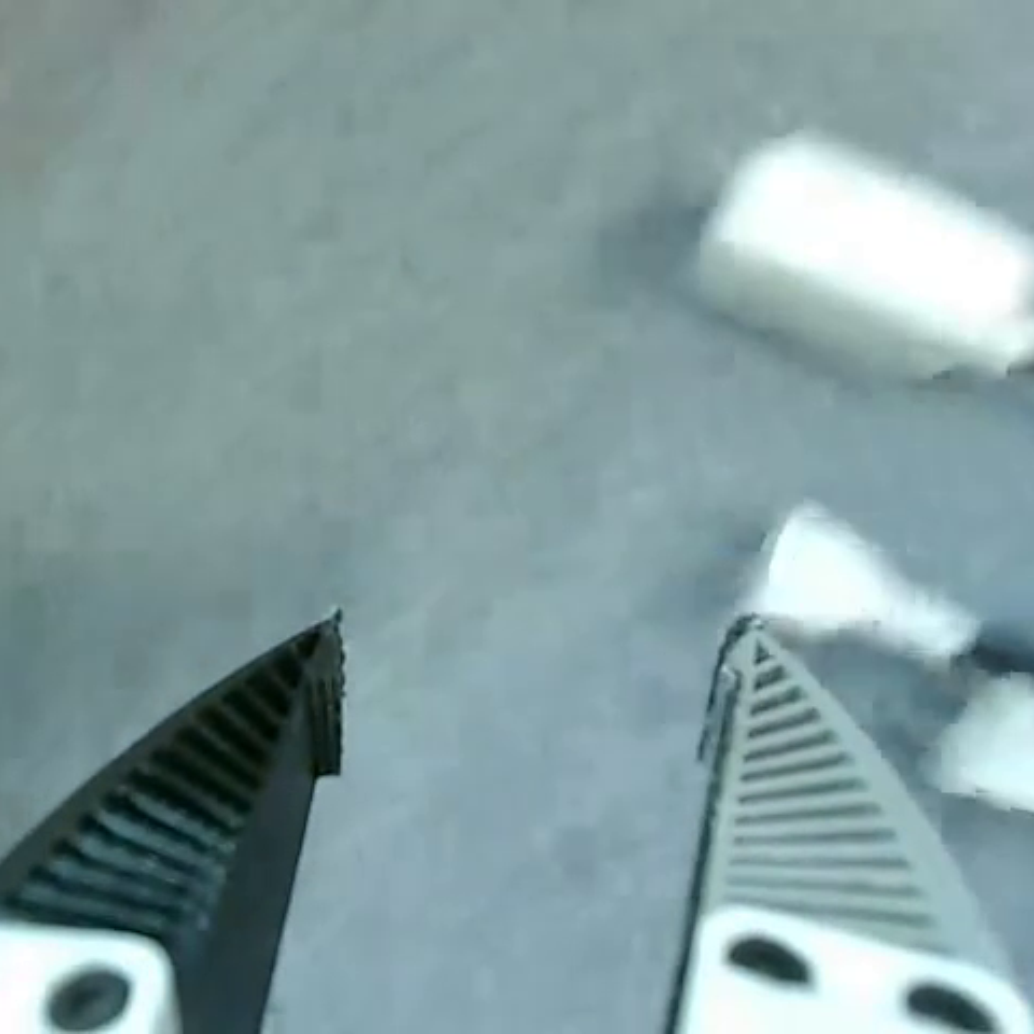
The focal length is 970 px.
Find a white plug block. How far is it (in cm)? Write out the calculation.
Position in the image: (832, 248)
Opposite edges: (851, 359), (918, 179)
Span in pixels = √((918 - 851)² + (359 - 179)²) = 192 px
True span ≈ 3.7 cm
Depth = focal length · true span / span in pixels = 970 · 3.7 / 192 = 18.7 cm
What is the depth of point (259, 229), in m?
0.221
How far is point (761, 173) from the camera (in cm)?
19.3
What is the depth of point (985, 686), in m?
0.192
